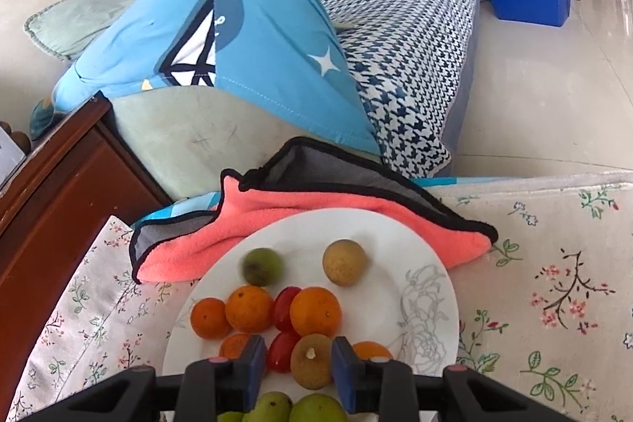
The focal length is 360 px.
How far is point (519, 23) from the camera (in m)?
1.034
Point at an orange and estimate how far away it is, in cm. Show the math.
Location: (314, 311)
Endpoints: (289, 311), (341, 312)
Size in the image = √((341 - 289)² + (312 - 311)²) = 52 px
Actual size ≈ 3.0 cm
Distance from the camera = focal length × actual size / size in the image = 360 × 3.0 / 52 = 20.8 cm
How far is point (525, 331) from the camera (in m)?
0.165
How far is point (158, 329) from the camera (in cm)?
30.1
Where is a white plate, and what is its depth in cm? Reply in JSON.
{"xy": [401, 306], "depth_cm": 19.9}
